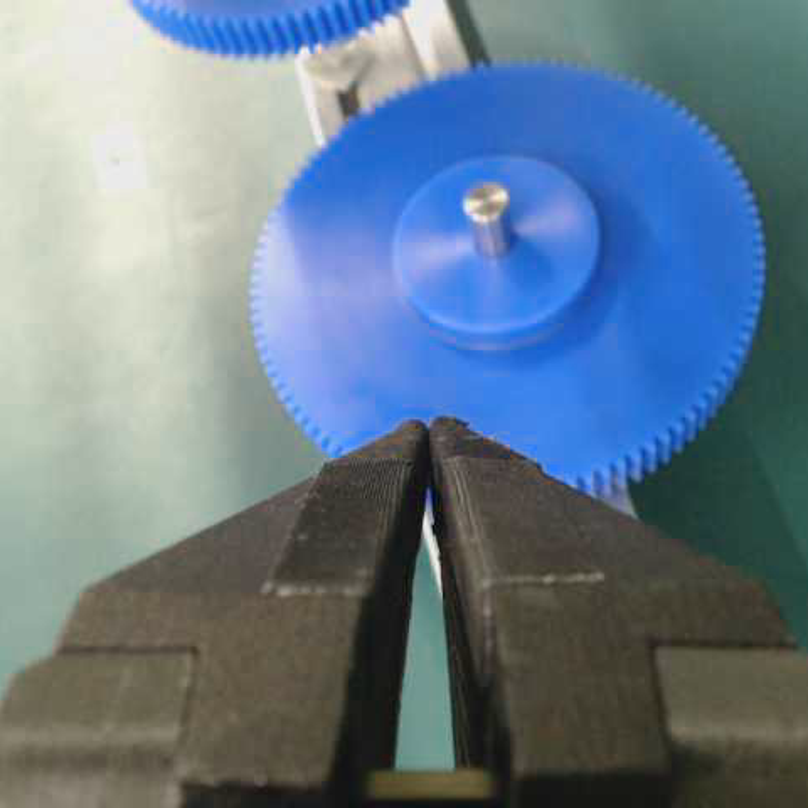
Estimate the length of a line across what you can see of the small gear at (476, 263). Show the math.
Actual size: about 14.6 cm
Opposite edges: (262, 231), (760, 307)
Size in pixels = sqrt((760 - 262)^2 + (307 - 231)^2) = 504 px
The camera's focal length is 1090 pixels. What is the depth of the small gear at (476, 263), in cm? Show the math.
Distance = focal length * actual size / size in pixels = 1090 * 14.6 / 504 = 31.6 cm
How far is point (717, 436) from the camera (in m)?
0.336
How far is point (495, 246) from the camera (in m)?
0.298
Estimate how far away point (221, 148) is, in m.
0.417
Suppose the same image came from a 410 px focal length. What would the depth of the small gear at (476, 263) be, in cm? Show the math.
Distance = focal length * actual size / size in pixels = 410 * 14.6 / 504 = 11.9 cm
